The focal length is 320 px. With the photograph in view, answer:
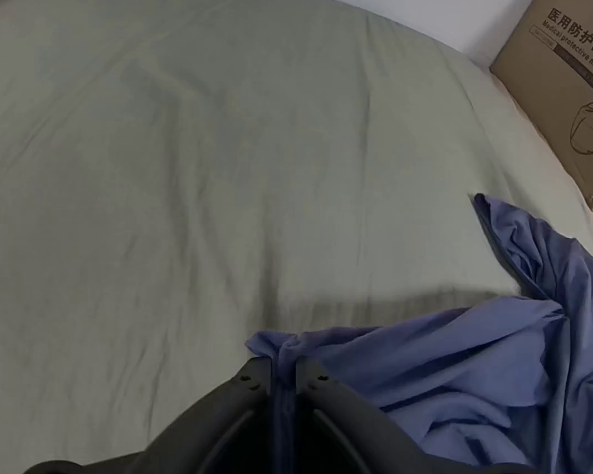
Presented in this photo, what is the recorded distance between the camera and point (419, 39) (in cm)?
66.2

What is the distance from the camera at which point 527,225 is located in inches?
11.31

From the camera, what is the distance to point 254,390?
8.7cm

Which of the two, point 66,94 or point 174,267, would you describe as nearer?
point 174,267

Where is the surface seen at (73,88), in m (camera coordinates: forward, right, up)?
(0.225, -0.207, 0.137)

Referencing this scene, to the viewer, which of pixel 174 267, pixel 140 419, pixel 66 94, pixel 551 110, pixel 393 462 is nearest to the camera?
pixel 393 462

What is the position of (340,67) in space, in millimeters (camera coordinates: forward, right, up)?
(385, 61, 228)

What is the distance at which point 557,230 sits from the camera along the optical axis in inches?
14.25

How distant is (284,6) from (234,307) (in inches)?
22.62

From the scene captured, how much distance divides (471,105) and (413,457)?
60.2cm

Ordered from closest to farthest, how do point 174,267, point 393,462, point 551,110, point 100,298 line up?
point 393,462
point 100,298
point 174,267
point 551,110

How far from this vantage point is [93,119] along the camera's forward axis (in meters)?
0.212

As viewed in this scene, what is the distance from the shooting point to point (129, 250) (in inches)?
6.63

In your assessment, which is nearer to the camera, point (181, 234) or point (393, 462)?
point (393, 462)

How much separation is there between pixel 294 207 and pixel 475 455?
0.711 feet

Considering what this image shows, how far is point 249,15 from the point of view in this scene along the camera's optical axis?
1.377ft

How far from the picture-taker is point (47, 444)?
0.327 ft

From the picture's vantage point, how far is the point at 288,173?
0.240 metres

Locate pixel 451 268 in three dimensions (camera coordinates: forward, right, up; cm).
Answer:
(24.1, 12.7, -2.7)

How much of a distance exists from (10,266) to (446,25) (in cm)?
105.5

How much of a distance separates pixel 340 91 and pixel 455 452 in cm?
36.4

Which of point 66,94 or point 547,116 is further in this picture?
point 547,116

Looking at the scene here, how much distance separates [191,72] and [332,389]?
0.311 m
